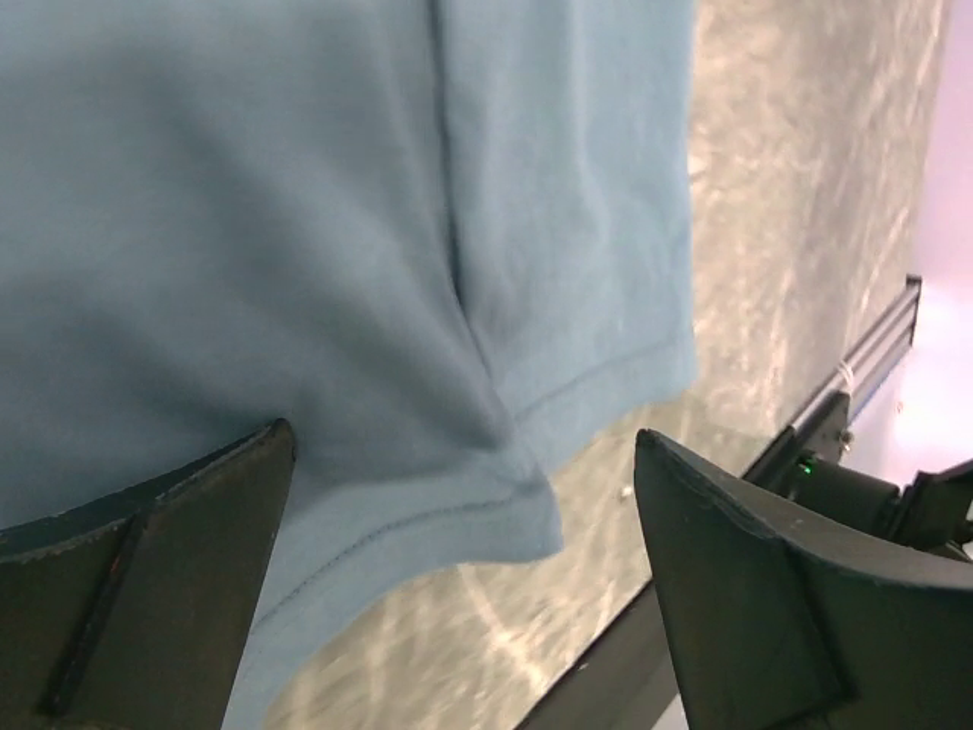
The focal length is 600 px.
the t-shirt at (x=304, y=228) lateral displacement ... left: 0.038 meters
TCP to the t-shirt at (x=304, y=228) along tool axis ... 0.036 meters
